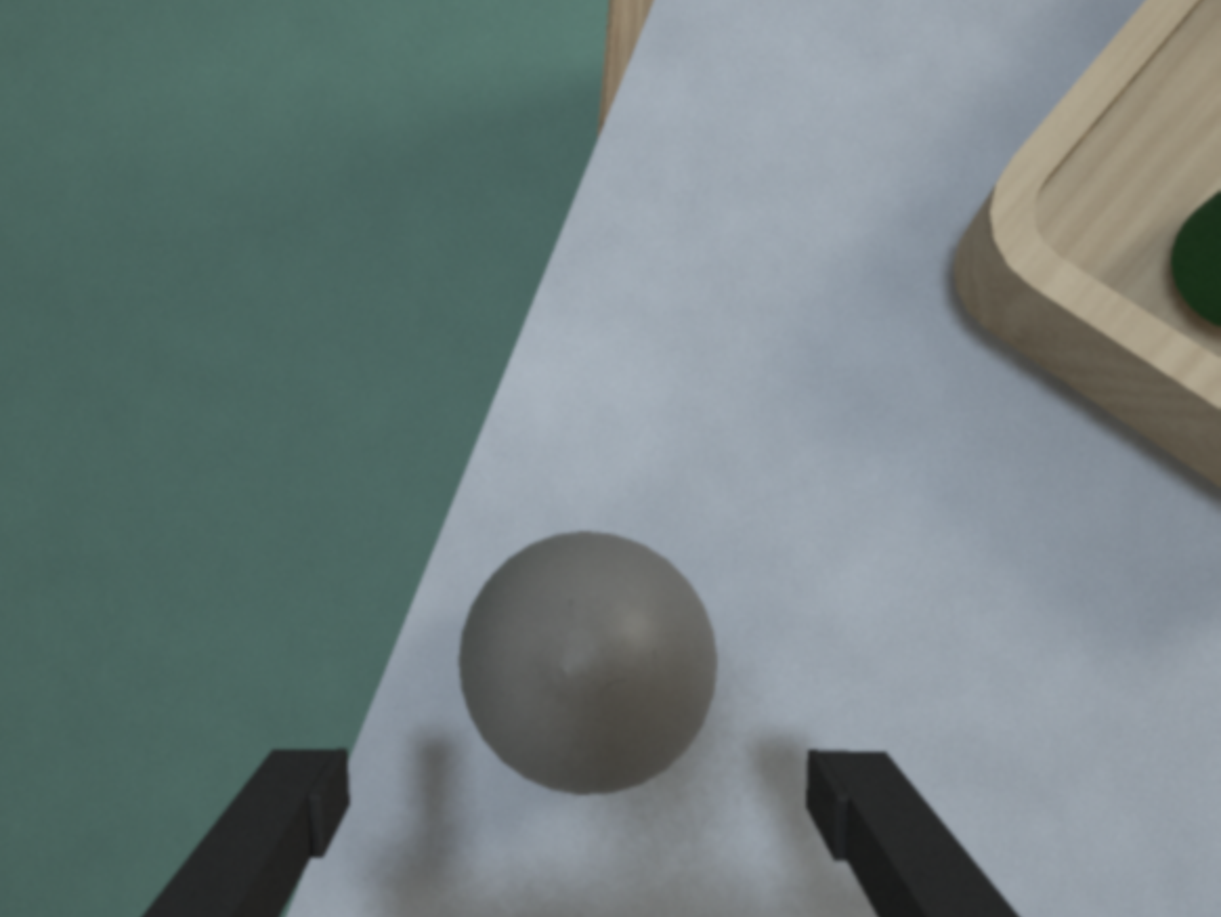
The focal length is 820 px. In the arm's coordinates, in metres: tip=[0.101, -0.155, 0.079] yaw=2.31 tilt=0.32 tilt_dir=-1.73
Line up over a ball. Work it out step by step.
Ball: pixel (588, 664)
Going straight down, the gripper lands at: (606, 740)
Error right in the image ≈ -0.002 m
Error up in the image ≈ 0.014 m
Image right, in the arm's axes = (cos(yaw), sin(yaw)) = (cos(2.31), sin(2.31)) = (-0.674, 0.739)
Image up, in the arm's axes = (-sin(yaw), cos(yaw)) = (-0.739, -0.674)
Move = error right × image right + error up × image up = -0.002 × (-0.674, 0.739) + 0.014 × (-0.739, -0.674) = (-0.009, -0.011) m
Target = tip + move = (0.101, -0.155) + (-0.009, -0.011) = (0.092, -0.166) m
Length of the move = √((-0.009)² + (-0.011)²) = 0.014 m
Lined up already (within 0.02 m)? 0.014 < 0.02, so yes
